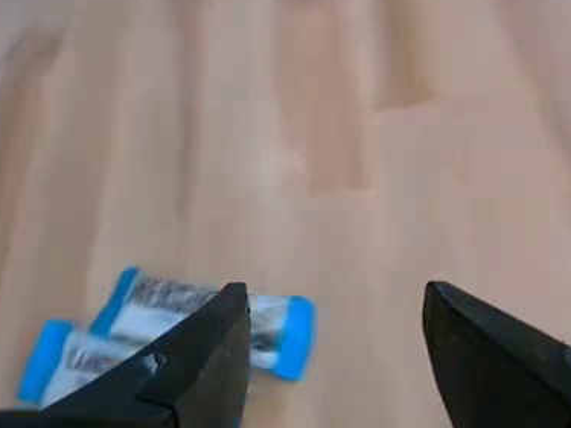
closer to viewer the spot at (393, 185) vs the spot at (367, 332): the spot at (367, 332)
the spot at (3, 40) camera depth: 33.1 cm
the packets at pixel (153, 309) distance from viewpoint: 21.1 cm
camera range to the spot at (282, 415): 19.3 cm
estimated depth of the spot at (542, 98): 25.5 cm
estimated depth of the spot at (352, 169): 24.7 cm
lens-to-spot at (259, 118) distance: 27.1 cm
